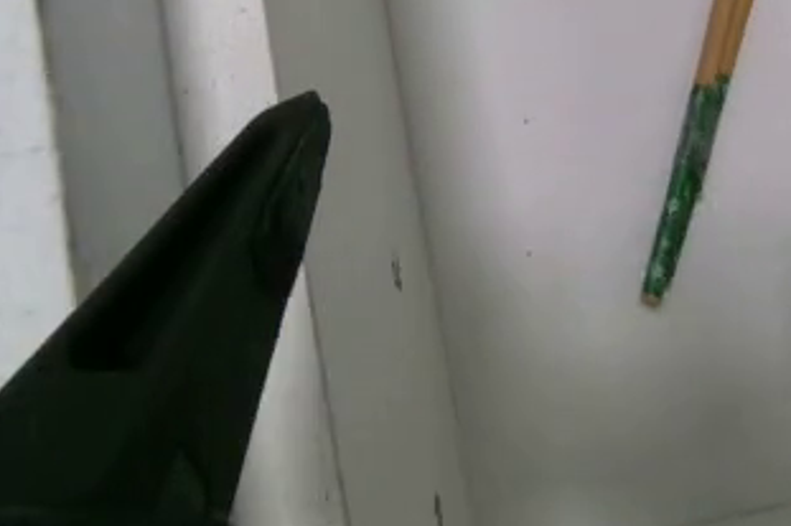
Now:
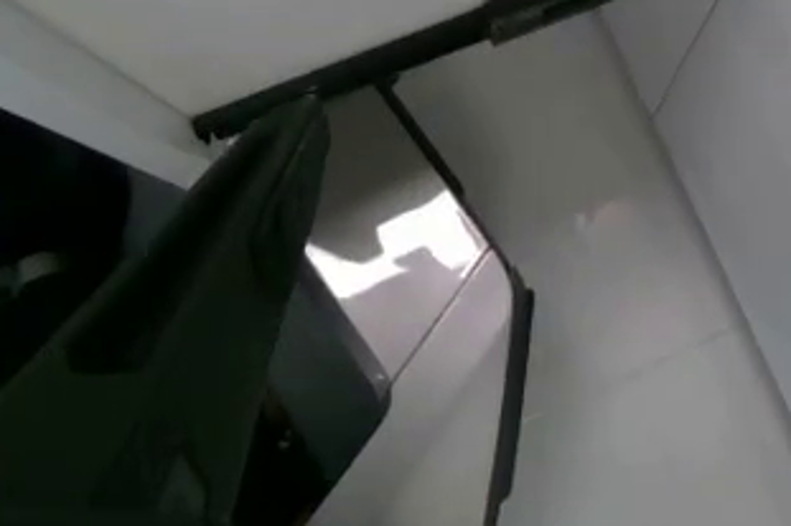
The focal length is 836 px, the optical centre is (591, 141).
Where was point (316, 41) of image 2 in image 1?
out of view
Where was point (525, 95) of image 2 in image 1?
hidden
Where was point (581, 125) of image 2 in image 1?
hidden
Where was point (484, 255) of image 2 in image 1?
out of view
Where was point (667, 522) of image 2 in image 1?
out of view
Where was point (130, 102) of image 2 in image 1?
out of view
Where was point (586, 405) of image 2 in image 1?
out of view
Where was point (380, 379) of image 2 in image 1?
out of view
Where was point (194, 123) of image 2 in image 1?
out of view
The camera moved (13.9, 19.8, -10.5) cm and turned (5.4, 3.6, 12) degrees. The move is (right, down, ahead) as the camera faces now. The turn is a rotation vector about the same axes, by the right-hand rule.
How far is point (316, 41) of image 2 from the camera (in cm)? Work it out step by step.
In image 1: out of view, so can't triangulate
Estimated depth: about 32.7 cm
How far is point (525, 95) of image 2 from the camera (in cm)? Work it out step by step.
In image 1: hidden, so can't triangulate
Estimated depth: about 71.1 cm
